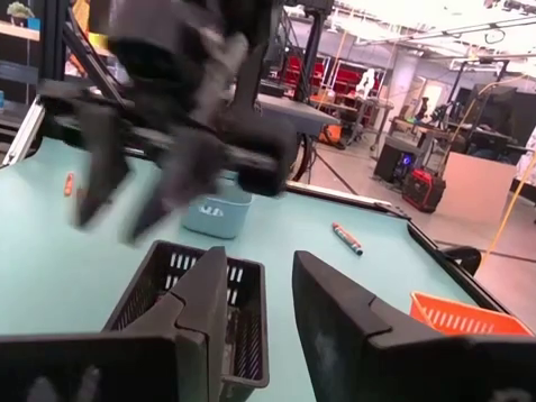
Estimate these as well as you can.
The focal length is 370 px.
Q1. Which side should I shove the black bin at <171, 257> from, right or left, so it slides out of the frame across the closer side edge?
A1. Right.

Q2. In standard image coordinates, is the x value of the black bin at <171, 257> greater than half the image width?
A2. No.

